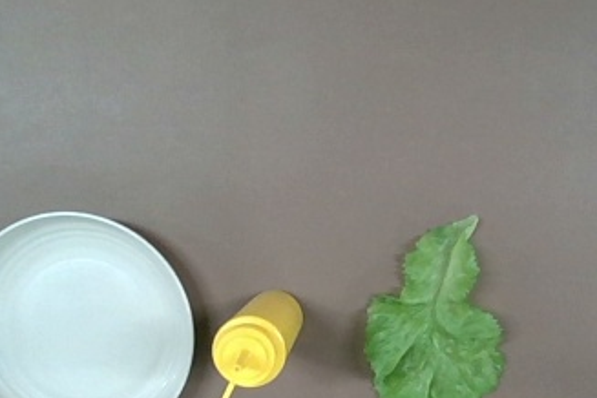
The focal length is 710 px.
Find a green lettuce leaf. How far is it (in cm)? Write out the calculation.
Position in the image: (437, 329)
Edge pixels: (366, 335), (482, 310)
Size in the image = sqrt((482 - 366)^2 + (335 - 310)^2) = 119 px
Physical size ≈ 9.6 cm
Depth = focal length * physical size / size in the image = 710 * 9.6 / 119 = 57.3 cm
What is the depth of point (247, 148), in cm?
57.7
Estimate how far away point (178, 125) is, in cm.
57.5
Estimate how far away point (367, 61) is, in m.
0.56
